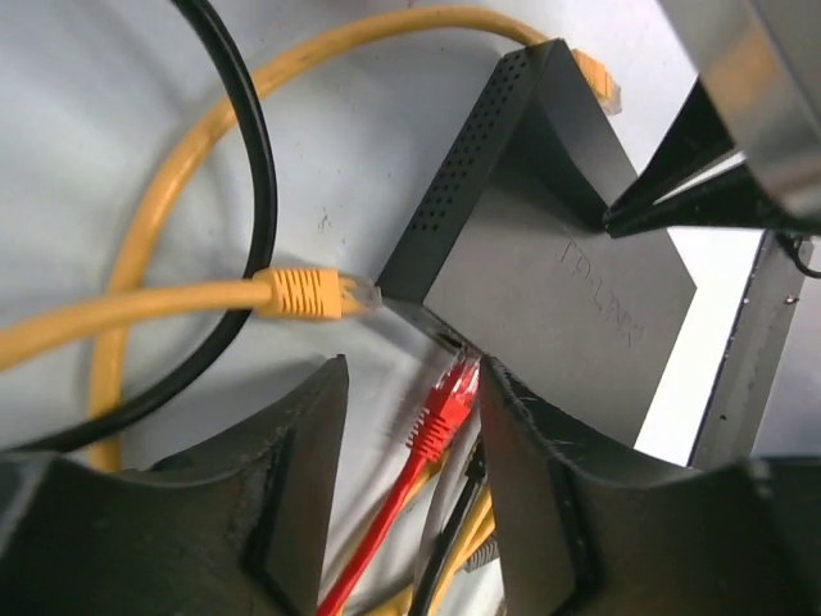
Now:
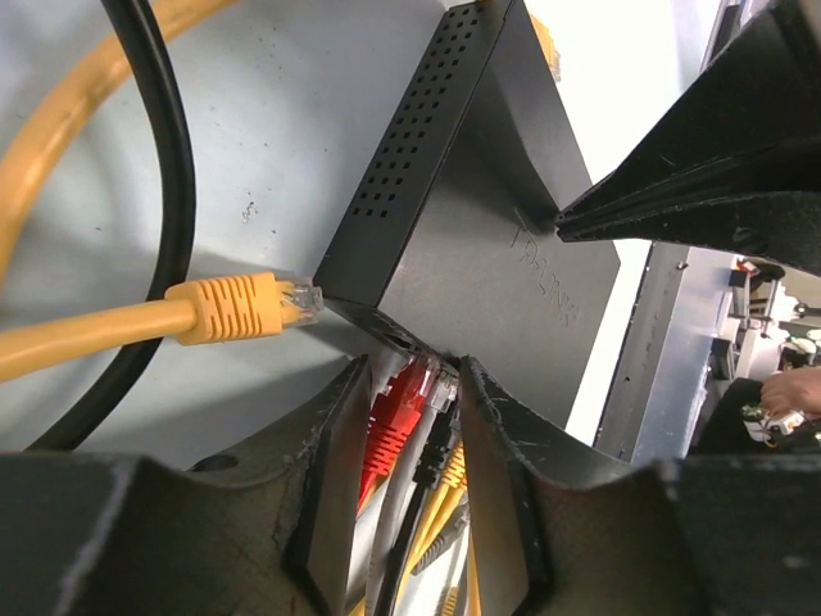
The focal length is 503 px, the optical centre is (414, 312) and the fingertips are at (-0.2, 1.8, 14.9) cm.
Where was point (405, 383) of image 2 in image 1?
[456, 380]
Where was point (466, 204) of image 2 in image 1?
[512, 221]
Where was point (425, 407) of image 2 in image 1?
[474, 403]
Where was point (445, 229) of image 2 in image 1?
[490, 240]
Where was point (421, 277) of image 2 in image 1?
[465, 280]
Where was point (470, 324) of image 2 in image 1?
[515, 328]
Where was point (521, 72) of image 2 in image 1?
[567, 104]
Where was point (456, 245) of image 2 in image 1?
[500, 255]
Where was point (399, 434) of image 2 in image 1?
[449, 425]
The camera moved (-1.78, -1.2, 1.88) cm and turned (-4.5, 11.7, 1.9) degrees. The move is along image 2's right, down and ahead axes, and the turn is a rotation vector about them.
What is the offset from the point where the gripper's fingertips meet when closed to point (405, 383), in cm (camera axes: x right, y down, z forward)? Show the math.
In image 1: (456, 380)
Lens distortion: small
With the camera's turn undone = (456, 380) rotated by (4.5, -11.7, -1.9) degrees = (355, 340)
Shift in x = 355 − 405 = -50 px
Pixels from centre = 355 − 414 = -59 px
Depth = (focal length × move right − pixels from centre × move ahead) / shift = (503 × (-1.78) − (-59) × 1.88) / (-50) = (-895.34 − (-110.92)) / (-50) = -784.42 / (-50) = 15.7 cm
Right of the camera = (x − centre x) × depth / focal length = (405 − 414) × 15.7 / 503 = -0.3 cm
Down from the camera = (y − centre y) × depth / focal length = (383 − 312) × 15.7 / 503 = 2.2 cm
Offset = (right, down, depth) − fingertips = (-0.3, 2.2, 15.7) − (-0.2, 1.8, 14.9) = (-0.1, 0.4, 0.8) cm
If I closed now, would that point be between the fingertips? yes
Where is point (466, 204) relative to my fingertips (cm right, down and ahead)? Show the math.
In image 1: (512, 221)
Lens distortion: small
With the camera's turn undone = (512, 221) rotated by (4.5, -11.7, -1.9) degrees = (405, 180)
Shift in x = 405 − 466 = -61 px
Pixels from centre = 405 − 414 = -9 px
Depth = (focal length × move right − pixels from centre × move ahead) / shift = (503 × (-1.78) − (-9) × 1.88) / (-61) = (-895.34 − (-16.92)) / (-61) = -878.42 / (-61) = 14.4 cm
Right of the camera = (x − centre x) × depth / focal length = (466 − 414) × 14.4 / 503 = 1.5 cm
Down from the camera = (y − centre y) × depth / focal length = (204 − 312) × 14.4 / 503 = -3.1 cm
Offset = (right, down, depth) − fingertips = (1.5, -3.1, 14.4) − (-0.2, 1.8, 14.9) = (1.7, -4.9, -0.5) cm
If I closed now, would that point be between the fingertips? no
